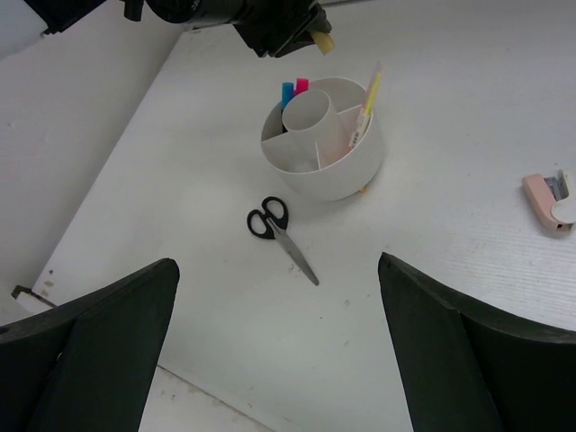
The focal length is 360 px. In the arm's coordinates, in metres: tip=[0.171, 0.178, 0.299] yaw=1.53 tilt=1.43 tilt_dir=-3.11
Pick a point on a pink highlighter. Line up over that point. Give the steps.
Pink highlighter: at (302, 83)
Going straight down, the gripper lands at: (401, 362)
Offset right in the image: about -0.049 m
Offset up in the image: about 0.324 m
Image right, in the arm's axes = (cos(yaw), sin(yaw)) = (cos(1.53), sin(1.53)) = (0.041, 0.999)
Image up, in the arm's axes = (-sin(yaw), cos(yaw)) = (-0.999, 0.041)
Move = offset right * image right + offset up * image up = -0.049 * (0.041, 0.999) + 0.324 * (-0.999, 0.041) = (-0.326, -0.036) m
New position = tip + move = (0.171, 0.178) + (-0.326, -0.036) = (-0.155, 0.142) m
Length of the move = sqrt((-0.326)^2 + (-0.036)^2) = 0.328 m
Already lined up (within 0.02 m)? 0.328 >= 0.02, so no
